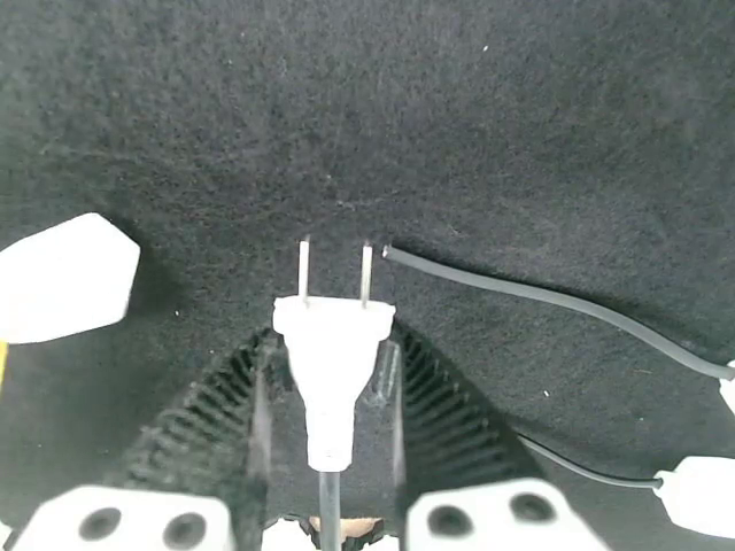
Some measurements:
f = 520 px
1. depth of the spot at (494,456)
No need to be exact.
About 9 cm.
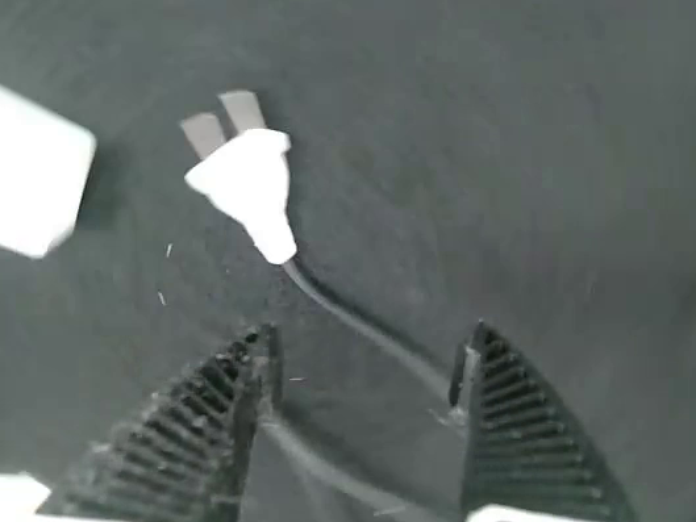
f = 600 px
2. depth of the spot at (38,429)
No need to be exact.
About 23 cm.
